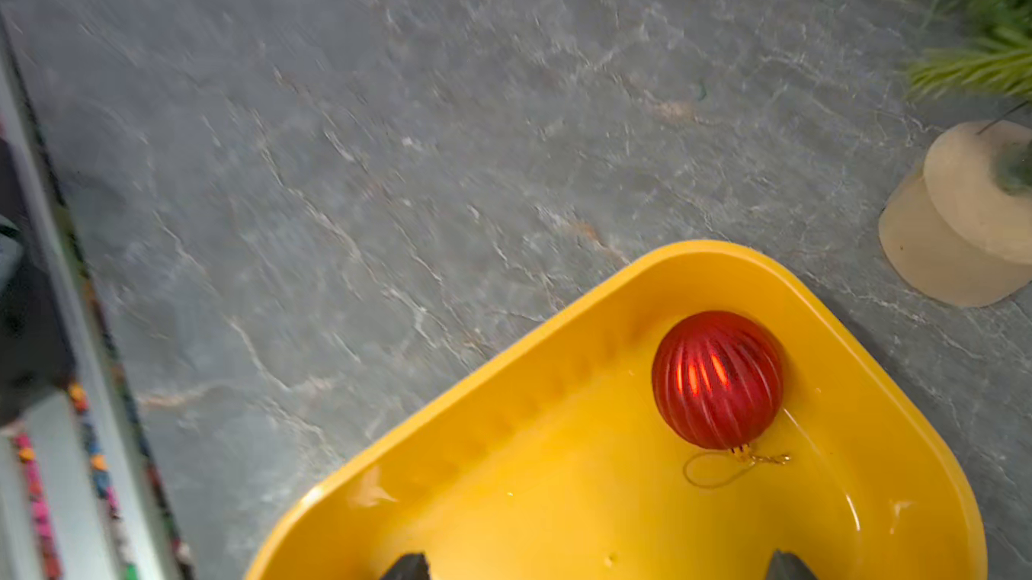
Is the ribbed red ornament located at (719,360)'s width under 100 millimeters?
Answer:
yes
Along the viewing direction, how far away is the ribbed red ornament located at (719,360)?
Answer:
~210 millimeters
